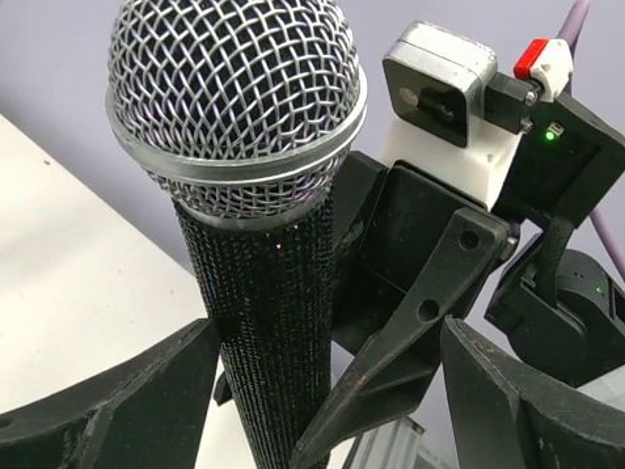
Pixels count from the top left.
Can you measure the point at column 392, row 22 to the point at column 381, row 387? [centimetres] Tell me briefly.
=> approx 45.6 centimeters
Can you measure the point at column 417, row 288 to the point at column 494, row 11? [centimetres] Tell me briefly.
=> approx 41.8 centimeters
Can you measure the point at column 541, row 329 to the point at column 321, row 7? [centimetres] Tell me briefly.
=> approx 23.4 centimeters
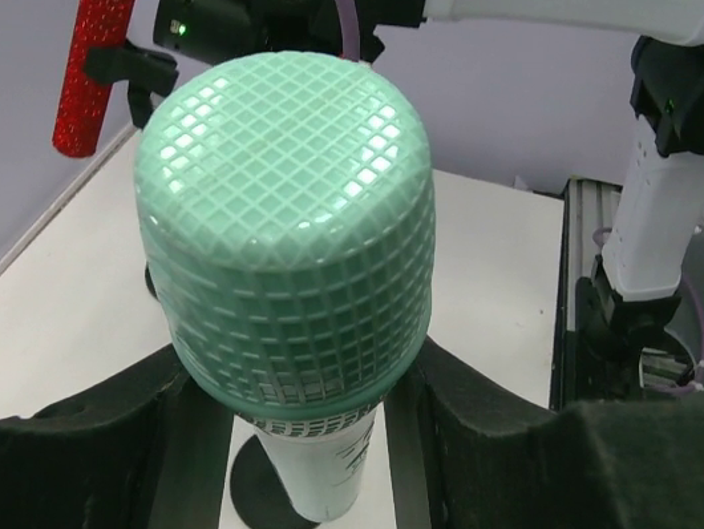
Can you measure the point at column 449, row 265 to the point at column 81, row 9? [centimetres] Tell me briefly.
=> approx 51.5 centimeters
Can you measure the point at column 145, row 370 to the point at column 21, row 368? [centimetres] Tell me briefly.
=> approx 61.0 centimeters
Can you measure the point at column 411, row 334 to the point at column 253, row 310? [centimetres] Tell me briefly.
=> approx 3.0 centimeters
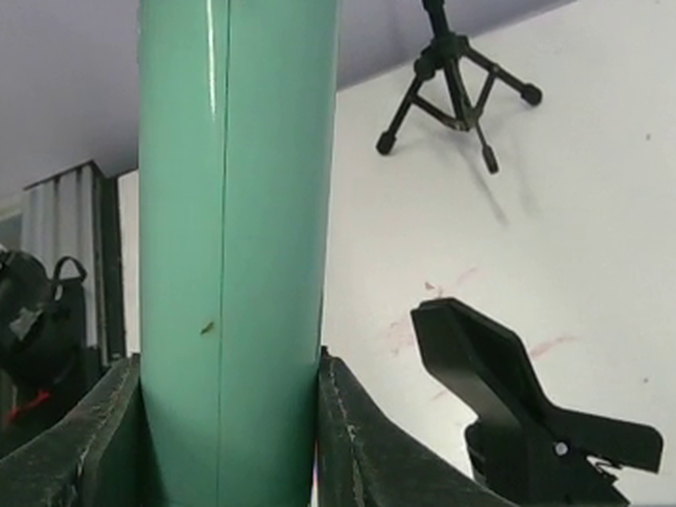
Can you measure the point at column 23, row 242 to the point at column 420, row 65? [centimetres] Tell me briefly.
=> approx 48.0 centimeters
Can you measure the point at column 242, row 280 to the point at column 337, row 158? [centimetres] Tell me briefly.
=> approx 65.9 centimeters
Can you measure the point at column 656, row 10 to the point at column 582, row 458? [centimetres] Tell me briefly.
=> approx 68.7 centimeters
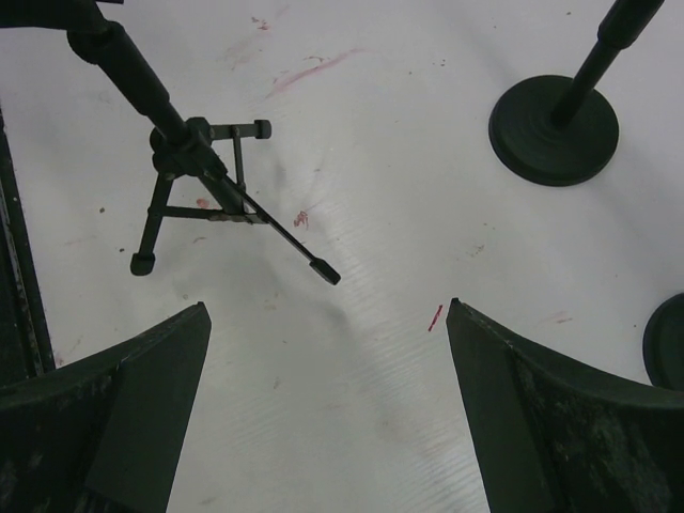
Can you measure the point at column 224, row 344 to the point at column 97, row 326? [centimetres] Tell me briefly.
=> approx 11.1 centimeters
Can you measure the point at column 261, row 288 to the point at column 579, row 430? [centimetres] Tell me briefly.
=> approx 30.3 centimeters
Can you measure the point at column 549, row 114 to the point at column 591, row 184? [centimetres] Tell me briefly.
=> approx 7.1 centimeters
